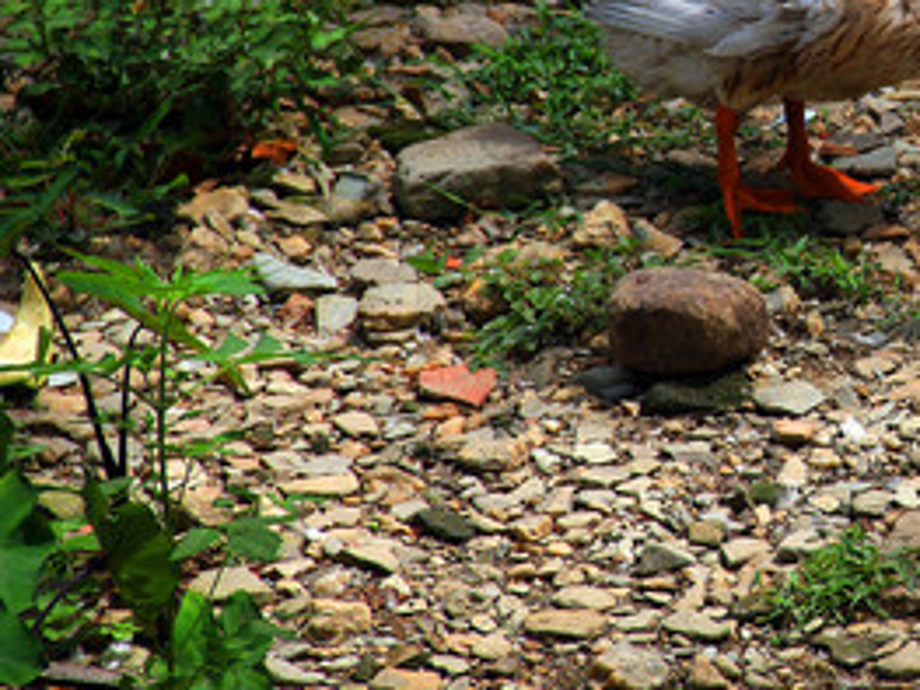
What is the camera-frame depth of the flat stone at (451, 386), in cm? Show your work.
Edge pixels: (415, 378), (494, 390)
True size across the view ~ 20.2 cm
Apparent size = sqrt((494 - 415)**2 + (390 - 378)**2) = 80 px
Focal length ~ 3860 px
Depth = focal length * true size / apparent size = 3860 * 20.2 / 80 = 974.6 cm
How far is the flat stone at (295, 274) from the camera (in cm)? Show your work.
Edge pixels: (251, 263), (337, 290)
True size across the view ~ 24.6 cm
Apparent size = sqrt((337 - 251)**2 + (290 - 263)**2) = 90 px
Depth = focal length * true size / apparent size = 3860 * 24.6 / 90 = 1055.1 cm
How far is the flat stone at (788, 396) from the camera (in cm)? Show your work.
Edge pixels: (751, 398), (825, 398)
True size across the view ~ 18.9 cm
Apparent size = 825 - 751 = 74 px
Depth = focal length * true size / apparent size = 3860 * 18.9 / 74 = 985.9 cm
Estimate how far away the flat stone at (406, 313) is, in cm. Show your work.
Edge pixels: (356, 316), (444, 299)
True size across the view ~ 23.9 cm
Apparent size = sqrt((444 - 356)**2 + (316 - 299)**2) = 90 px
Depth = focal length * true size / apparent size = 3860 * 23.9 / 90 = 1025.0 cm
